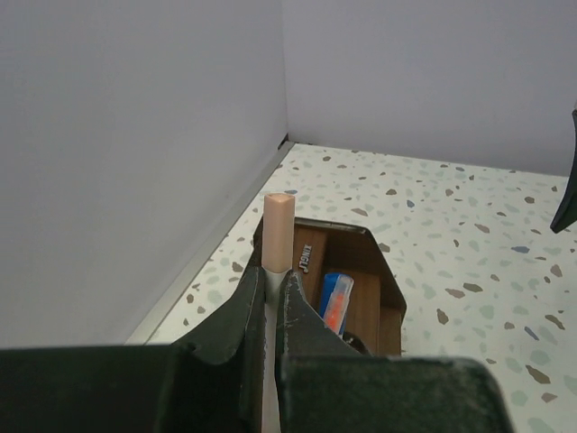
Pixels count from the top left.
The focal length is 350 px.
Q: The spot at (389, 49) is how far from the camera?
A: Roughly 23.6 in
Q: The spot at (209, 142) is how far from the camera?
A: Roughly 19.0 in
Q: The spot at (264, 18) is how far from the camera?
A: Roughly 22.3 in
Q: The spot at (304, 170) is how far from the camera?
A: Roughly 24.4 in
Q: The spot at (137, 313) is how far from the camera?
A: Roughly 15.6 in
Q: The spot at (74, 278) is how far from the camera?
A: Roughly 12.2 in
